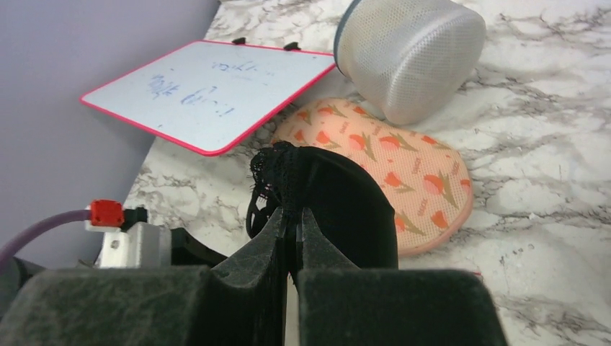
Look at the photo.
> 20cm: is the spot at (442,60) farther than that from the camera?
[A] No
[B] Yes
[B]
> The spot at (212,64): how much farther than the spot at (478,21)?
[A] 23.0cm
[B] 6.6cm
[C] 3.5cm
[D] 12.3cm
[A]
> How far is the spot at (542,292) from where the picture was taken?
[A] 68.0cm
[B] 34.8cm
[B]
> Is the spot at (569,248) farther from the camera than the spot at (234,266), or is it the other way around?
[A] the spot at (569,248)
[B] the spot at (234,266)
[A]
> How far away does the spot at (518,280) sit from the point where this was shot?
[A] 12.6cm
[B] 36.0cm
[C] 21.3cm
[B]
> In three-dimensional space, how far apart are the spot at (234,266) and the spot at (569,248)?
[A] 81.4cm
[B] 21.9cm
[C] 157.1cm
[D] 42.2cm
[D]
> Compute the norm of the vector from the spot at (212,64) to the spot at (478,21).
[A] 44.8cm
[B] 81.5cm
[A]
